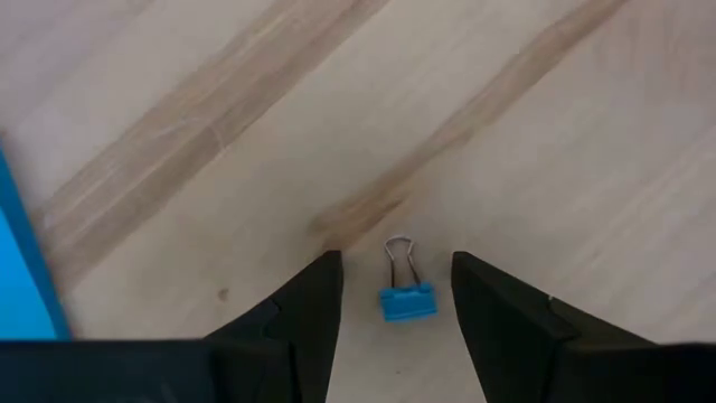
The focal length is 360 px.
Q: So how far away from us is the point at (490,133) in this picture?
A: 107 millimetres from the camera.
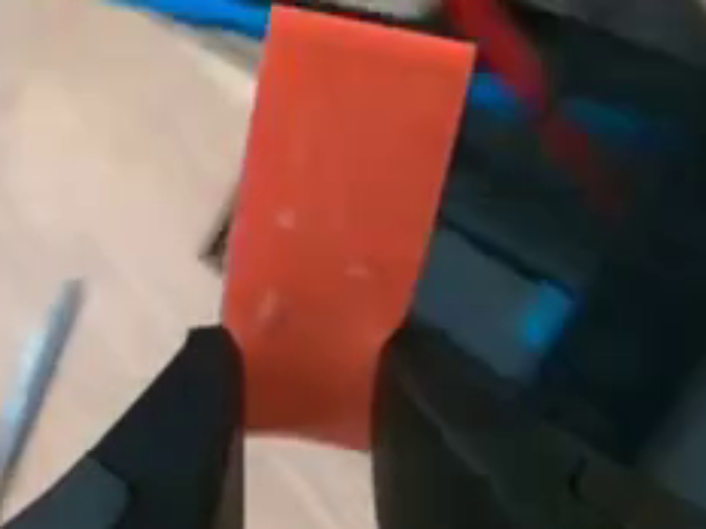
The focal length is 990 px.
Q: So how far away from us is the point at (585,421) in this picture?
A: 238 millimetres from the camera.
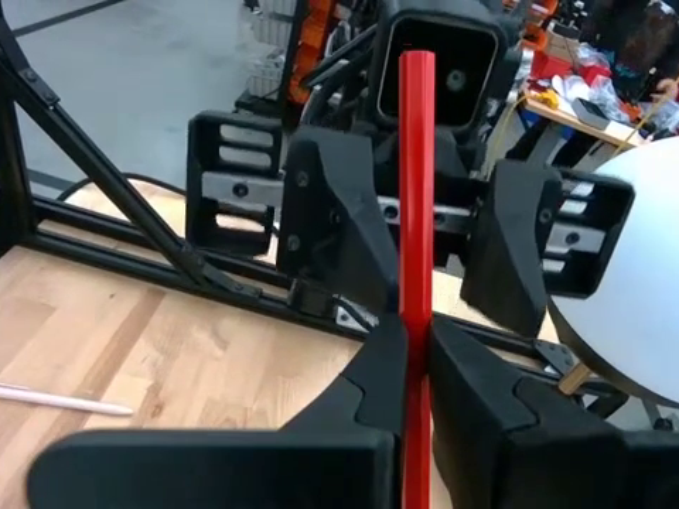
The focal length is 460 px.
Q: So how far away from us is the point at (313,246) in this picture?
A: 176 millimetres from the camera.
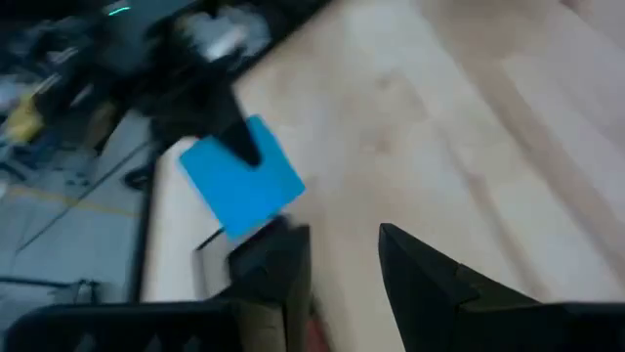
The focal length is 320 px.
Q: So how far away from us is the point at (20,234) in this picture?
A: 3783 millimetres from the camera.
